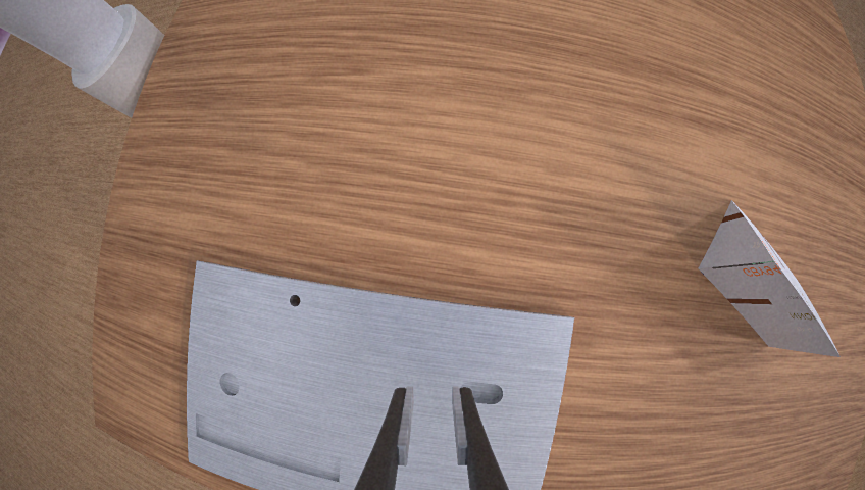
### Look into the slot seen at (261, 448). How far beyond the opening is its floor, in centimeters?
0.3 centimetres

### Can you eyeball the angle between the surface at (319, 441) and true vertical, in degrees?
90 degrees

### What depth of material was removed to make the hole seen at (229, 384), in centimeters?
0.4 centimetres

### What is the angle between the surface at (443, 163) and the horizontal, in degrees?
0 degrees

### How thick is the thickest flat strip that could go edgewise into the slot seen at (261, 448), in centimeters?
1.6 centimetres

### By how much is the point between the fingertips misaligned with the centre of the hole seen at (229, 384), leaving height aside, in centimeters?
12.4 centimetres

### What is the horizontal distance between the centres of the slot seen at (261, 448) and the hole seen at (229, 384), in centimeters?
4.2 centimetres

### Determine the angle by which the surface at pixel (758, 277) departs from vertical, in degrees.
0 degrees

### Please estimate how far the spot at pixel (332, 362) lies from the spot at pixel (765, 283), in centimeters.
23.3 centimetres

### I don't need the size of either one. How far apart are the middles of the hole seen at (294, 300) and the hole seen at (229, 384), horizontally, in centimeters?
6.7 centimetres

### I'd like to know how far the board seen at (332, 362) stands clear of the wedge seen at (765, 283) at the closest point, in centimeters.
9.1 centimetres

